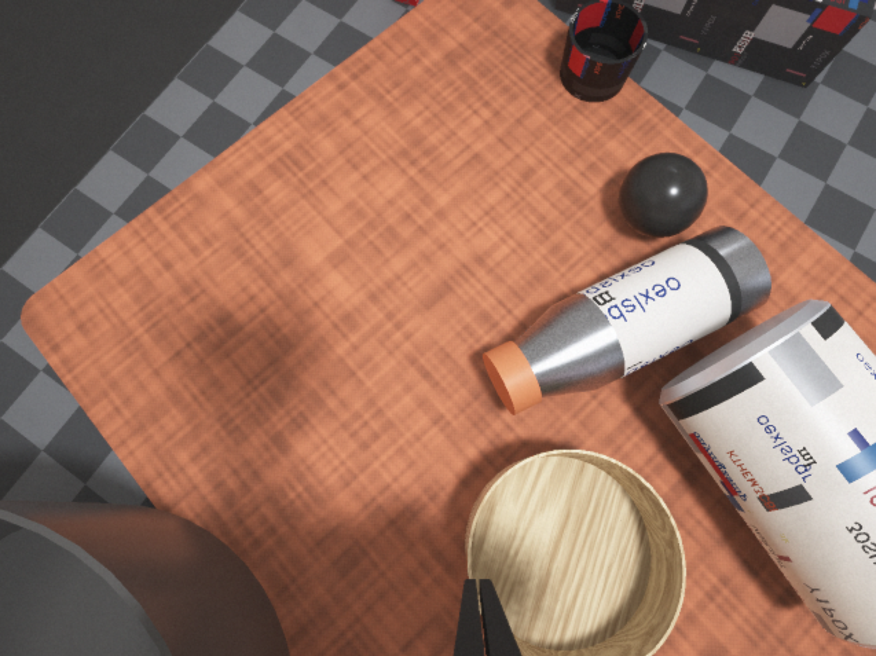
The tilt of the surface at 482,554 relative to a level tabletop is 0°.
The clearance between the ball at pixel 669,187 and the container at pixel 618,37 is 4.9 centimetres.
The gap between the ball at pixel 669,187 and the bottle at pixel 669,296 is 0.6 centimetres.
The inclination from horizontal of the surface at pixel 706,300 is 25°.
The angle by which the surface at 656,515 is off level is 89°.
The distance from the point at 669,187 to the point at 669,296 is 5.3 centimetres.
